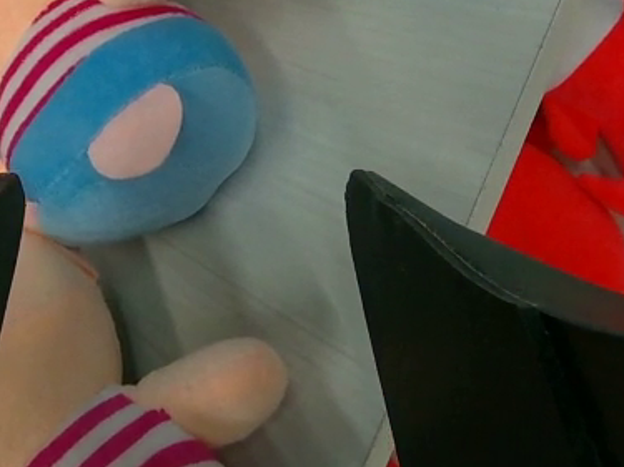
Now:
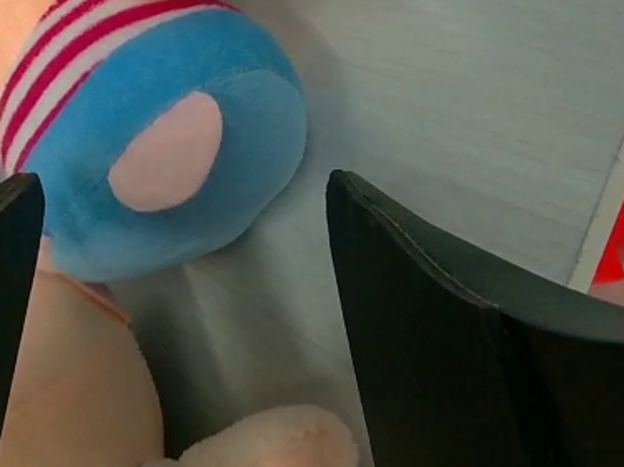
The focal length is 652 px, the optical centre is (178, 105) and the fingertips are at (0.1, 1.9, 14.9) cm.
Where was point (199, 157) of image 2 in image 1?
[163, 137]
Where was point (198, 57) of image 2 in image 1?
[164, 55]
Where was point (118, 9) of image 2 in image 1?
[99, 15]
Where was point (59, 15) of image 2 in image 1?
[49, 19]
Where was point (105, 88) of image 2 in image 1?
[87, 80]
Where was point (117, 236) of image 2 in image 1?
[94, 202]
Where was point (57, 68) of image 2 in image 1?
[47, 63]
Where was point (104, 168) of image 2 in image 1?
[84, 145]
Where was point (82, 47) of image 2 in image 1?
[68, 46]
